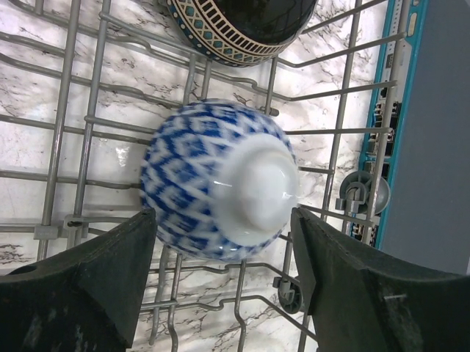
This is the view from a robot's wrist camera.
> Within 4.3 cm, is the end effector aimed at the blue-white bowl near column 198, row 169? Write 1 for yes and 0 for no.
1
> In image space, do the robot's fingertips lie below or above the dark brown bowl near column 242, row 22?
below
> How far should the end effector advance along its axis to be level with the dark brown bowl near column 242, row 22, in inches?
3.7
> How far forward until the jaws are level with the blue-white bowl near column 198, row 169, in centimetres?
1.2
